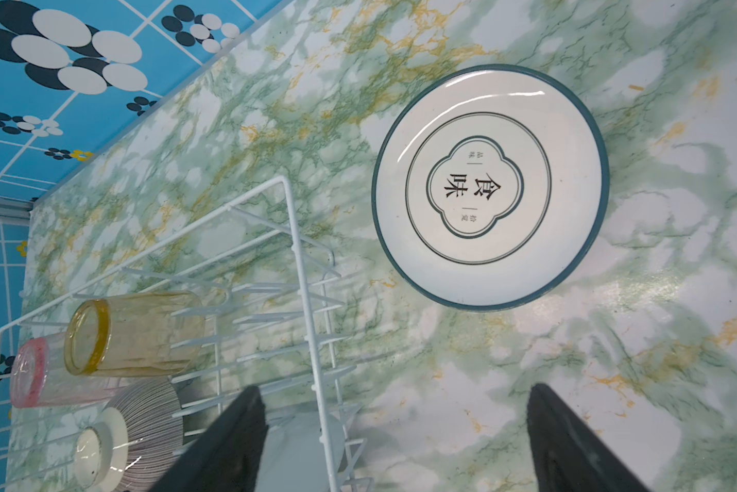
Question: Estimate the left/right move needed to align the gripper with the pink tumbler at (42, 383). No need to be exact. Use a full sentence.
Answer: Measured left/right from the fingertips, the pink tumbler at (42, 383) sits 35 cm to the left.

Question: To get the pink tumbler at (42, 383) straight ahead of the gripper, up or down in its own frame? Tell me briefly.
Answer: Shift down.

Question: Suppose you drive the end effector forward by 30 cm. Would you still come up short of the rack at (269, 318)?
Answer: No.

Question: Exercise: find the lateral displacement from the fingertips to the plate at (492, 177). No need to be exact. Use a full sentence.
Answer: The TCP must translate sideways to align with the plate at (492, 177), by 8 cm to the right.

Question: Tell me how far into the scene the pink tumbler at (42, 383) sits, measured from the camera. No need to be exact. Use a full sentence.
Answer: The range from the camera to the pink tumbler at (42, 383) is 35 cm.

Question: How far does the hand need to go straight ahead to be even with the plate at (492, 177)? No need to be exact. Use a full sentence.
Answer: The approach depth from the fingertips to the plate at (492, 177) is about 19 cm.

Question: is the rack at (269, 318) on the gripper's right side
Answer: No.

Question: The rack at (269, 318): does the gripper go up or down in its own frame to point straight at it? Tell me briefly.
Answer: You'd move down.

